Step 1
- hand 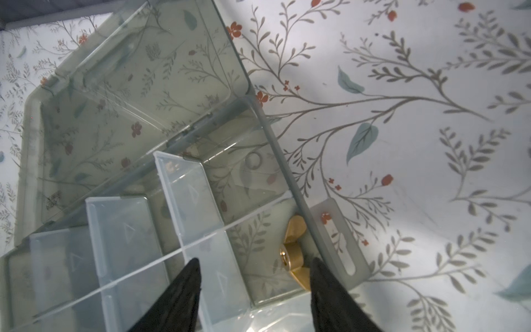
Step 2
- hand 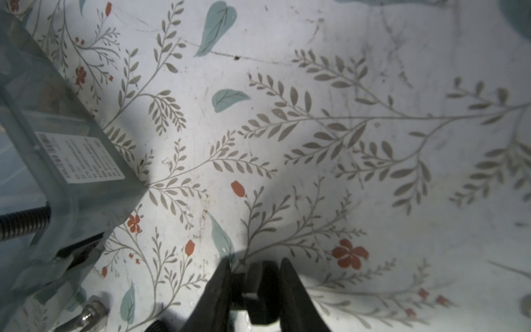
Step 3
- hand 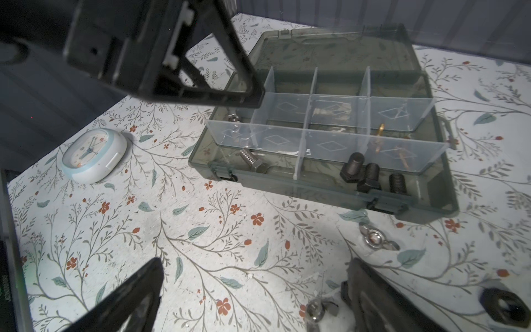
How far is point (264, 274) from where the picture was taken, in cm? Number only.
21.3
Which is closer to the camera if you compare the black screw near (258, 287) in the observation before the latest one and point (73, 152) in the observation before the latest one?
black screw near (258, 287) in the observation before the latest one
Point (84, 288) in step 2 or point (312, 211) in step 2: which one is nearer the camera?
point (312, 211) in step 2
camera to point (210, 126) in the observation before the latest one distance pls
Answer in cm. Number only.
11.0
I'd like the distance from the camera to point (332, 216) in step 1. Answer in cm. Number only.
14.1
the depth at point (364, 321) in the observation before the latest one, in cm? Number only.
9.0
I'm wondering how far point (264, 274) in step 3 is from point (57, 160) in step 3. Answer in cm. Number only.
47.8
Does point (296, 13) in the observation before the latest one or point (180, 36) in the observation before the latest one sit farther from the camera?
point (180, 36) in the observation before the latest one
